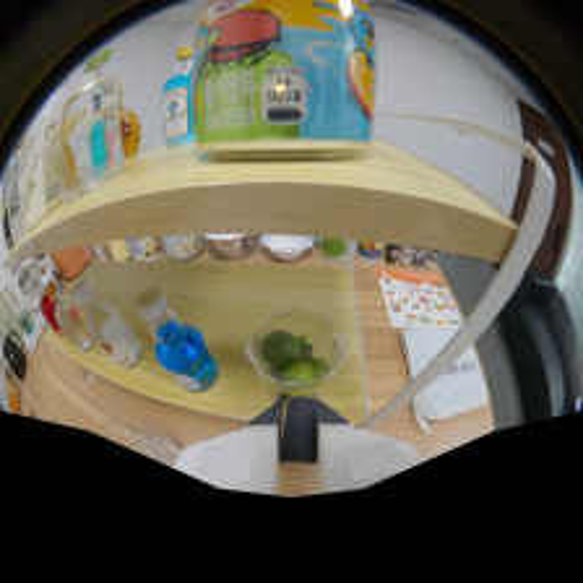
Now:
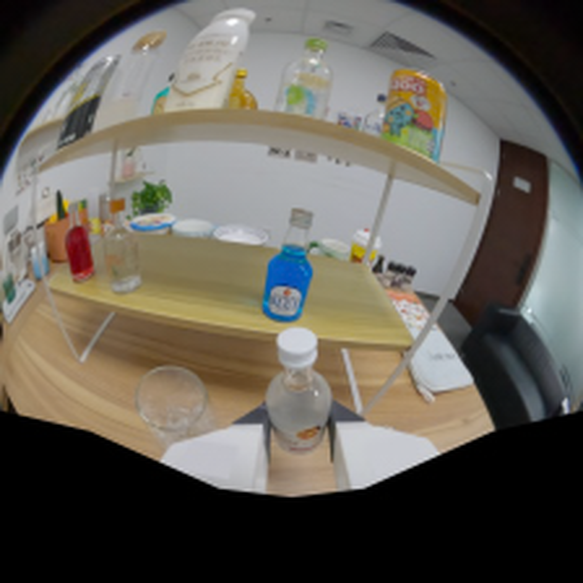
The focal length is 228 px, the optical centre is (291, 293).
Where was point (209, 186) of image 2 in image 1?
hidden
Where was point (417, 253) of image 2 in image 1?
hidden
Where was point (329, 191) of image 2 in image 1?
hidden
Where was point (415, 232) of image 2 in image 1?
hidden
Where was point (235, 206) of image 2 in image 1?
hidden
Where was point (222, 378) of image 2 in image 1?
hidden
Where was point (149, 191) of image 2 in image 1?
hidden
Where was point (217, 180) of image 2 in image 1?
hidden
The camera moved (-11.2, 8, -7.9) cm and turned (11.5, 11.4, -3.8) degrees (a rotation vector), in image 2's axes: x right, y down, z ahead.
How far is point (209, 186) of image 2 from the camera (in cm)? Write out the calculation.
Match in image 1: hidden, so can't triangulate
Estimated depth ≈ 174.6 cm
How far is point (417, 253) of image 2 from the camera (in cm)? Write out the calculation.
Match in image 1: hidden, so can't triangulate
Estimated depth ≈ 216.2 cm
